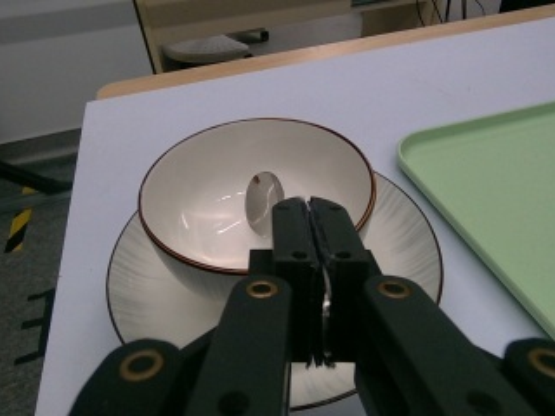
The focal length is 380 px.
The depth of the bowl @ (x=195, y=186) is 21.6 cm.
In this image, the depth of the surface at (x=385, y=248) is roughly 22.7 cm.
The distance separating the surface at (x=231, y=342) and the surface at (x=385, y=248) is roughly 18.2 cm.
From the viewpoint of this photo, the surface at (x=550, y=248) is 23.4 cm away.
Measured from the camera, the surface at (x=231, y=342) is 5.9 cm away.
